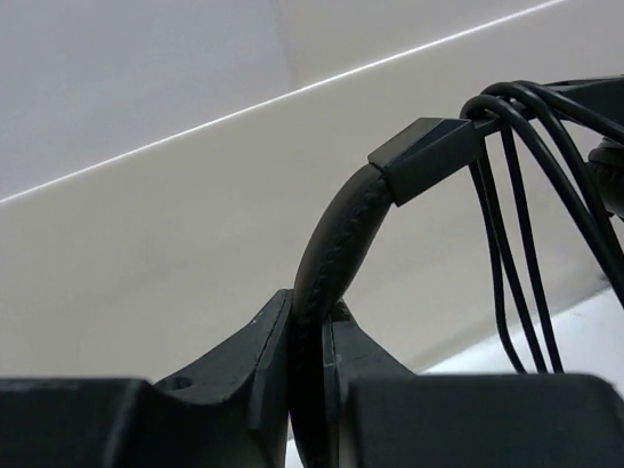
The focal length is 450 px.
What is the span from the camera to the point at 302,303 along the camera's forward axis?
0.114 metres

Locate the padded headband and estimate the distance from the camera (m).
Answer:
(337, 228), 0.114 m

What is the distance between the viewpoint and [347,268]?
0.377 feet

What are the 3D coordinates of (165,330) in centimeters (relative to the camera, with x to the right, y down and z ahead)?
(-19.4, 12.8, 59.6)

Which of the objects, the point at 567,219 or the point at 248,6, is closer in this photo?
the point at 248,6

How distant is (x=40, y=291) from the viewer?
1.710 feet

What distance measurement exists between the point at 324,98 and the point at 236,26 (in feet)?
0.396

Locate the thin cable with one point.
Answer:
(495, 204)

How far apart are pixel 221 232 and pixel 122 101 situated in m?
0.181

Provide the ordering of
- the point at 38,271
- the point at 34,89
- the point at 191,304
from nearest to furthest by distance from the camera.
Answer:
1. the point at 34,89
2. the point at 38,271
3. the point at 191,304

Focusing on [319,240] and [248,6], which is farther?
[248,6]

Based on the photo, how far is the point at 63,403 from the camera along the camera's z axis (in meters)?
0.035

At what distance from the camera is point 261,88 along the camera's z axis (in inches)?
20.20

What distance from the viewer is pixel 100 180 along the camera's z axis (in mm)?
495

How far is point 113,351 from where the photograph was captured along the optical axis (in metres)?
0.583

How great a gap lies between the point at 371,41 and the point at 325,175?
16.5 cm

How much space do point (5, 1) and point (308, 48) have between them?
287 millimetres

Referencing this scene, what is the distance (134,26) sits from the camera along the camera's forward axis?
1.492 ft

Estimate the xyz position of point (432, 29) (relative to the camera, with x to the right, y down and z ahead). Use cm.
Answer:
(14.7, -24.8, 54.0)
